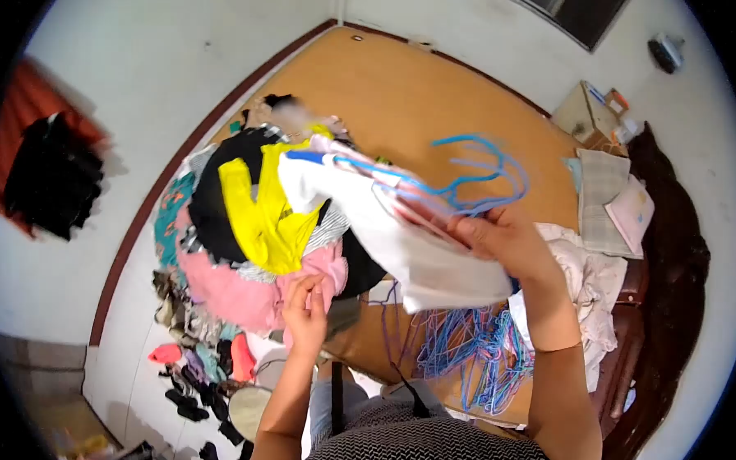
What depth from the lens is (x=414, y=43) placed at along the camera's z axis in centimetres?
168.0

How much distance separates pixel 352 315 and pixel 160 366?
125.2 cm

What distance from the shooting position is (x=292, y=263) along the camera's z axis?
77.4 centimetres

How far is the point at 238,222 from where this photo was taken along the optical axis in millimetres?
682

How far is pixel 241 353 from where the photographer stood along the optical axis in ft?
3.547

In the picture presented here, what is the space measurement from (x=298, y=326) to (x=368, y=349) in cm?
50.5

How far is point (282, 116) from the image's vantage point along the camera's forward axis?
3.295ft

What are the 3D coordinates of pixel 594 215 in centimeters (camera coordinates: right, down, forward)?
(131.9, -8.7, 102.8)

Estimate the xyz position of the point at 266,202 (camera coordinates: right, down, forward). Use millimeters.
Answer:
(-306, -83, 716)

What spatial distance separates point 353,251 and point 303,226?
0.192 meters

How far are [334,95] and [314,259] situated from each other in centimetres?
71.1

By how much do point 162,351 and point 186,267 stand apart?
2.781ft

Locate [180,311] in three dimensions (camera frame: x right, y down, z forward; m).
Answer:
(-1.068, 0.462, 1.098)

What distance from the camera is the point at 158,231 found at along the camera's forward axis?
31.03 inches

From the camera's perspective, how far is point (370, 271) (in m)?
0.853

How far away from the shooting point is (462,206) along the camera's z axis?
0.235 m

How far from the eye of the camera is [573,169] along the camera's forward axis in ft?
3.688

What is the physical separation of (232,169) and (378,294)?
654mm
